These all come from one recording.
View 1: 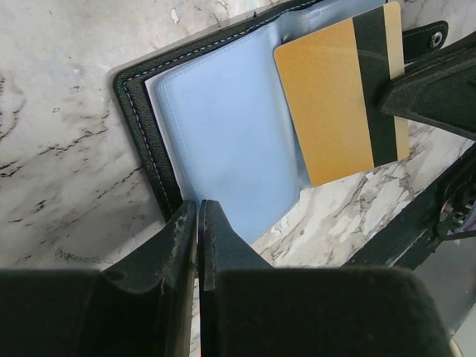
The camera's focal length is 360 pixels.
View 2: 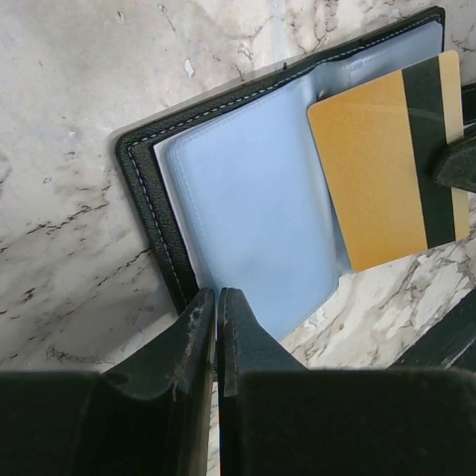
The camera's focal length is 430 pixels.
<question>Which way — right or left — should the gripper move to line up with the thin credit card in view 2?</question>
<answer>right</answer>
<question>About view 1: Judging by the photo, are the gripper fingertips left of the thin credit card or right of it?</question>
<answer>left</answer>
